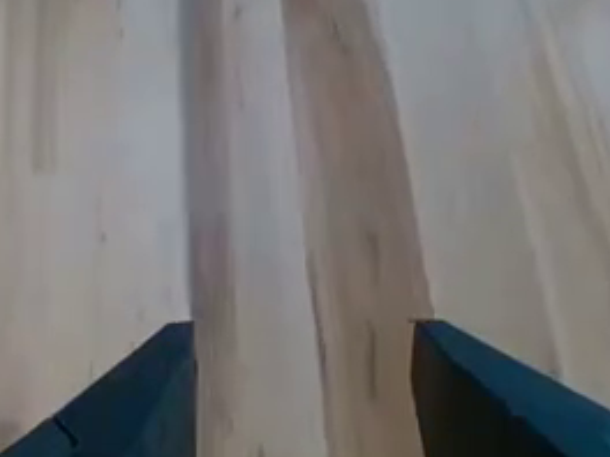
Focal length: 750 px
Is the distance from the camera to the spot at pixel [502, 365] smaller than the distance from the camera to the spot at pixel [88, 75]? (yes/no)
Yes.

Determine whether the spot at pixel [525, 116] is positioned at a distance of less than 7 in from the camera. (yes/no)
No.

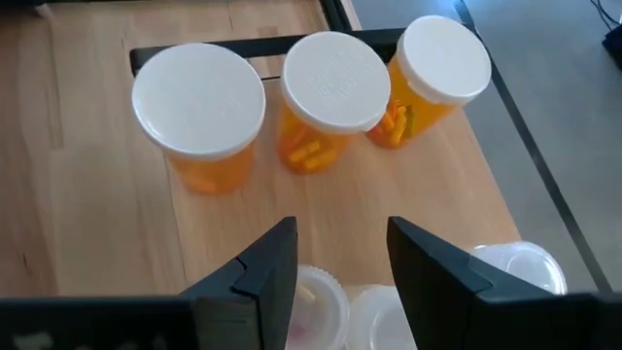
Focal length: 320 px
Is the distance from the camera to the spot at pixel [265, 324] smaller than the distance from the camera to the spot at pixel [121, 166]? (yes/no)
Yes.

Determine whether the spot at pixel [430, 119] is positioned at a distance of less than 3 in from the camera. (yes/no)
No.

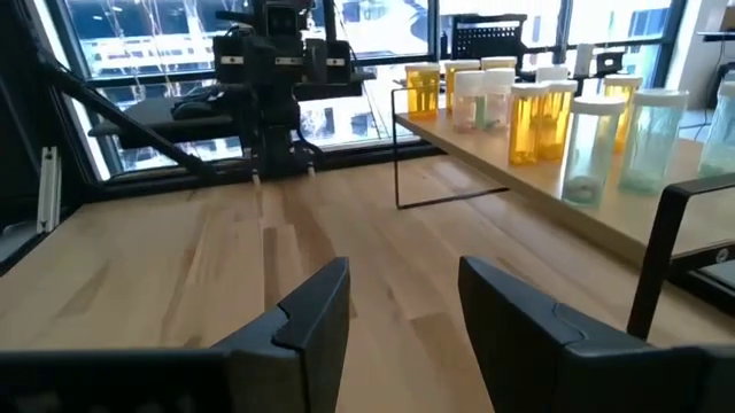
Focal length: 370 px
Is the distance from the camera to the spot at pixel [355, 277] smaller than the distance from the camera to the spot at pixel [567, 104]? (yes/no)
No.

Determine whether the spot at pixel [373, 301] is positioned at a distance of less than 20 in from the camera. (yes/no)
Yes.

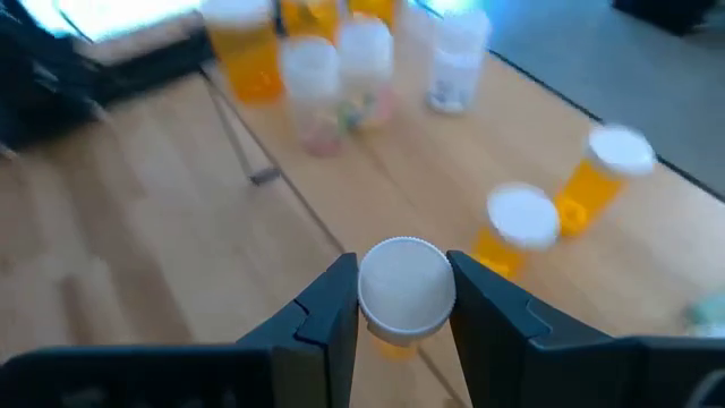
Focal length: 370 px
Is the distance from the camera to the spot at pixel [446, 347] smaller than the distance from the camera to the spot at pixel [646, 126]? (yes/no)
Yes.

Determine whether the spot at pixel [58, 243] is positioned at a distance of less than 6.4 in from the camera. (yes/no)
No.

